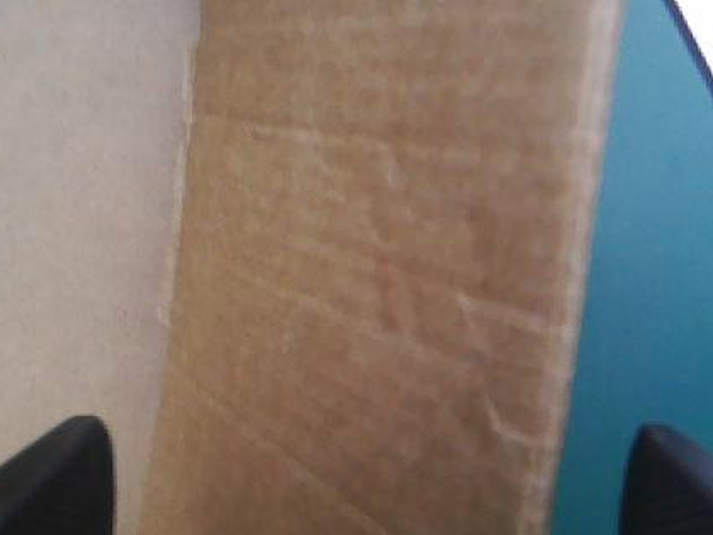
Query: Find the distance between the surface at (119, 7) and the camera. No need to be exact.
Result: about 0.19m
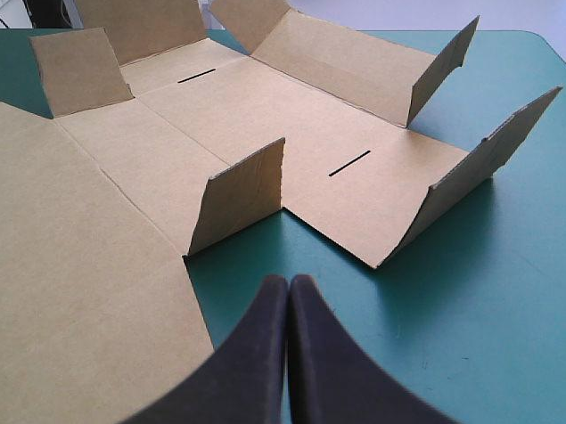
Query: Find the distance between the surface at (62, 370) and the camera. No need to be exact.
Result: about 0.28m
